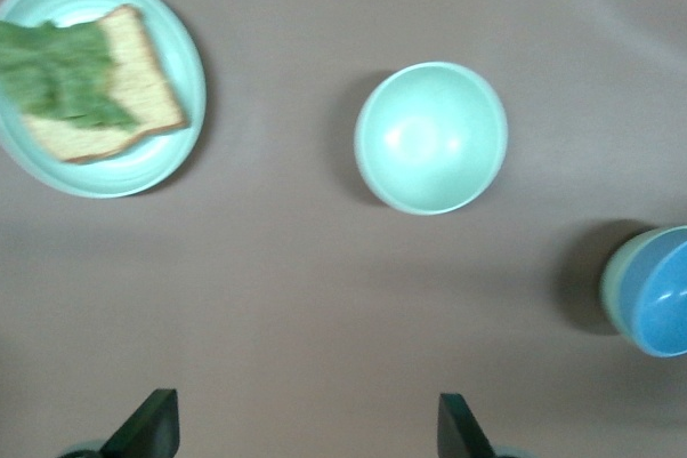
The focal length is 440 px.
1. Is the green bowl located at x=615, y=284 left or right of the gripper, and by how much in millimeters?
292mm to the right
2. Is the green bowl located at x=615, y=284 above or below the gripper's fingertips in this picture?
above
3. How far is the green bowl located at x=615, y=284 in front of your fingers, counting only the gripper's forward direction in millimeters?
282mm
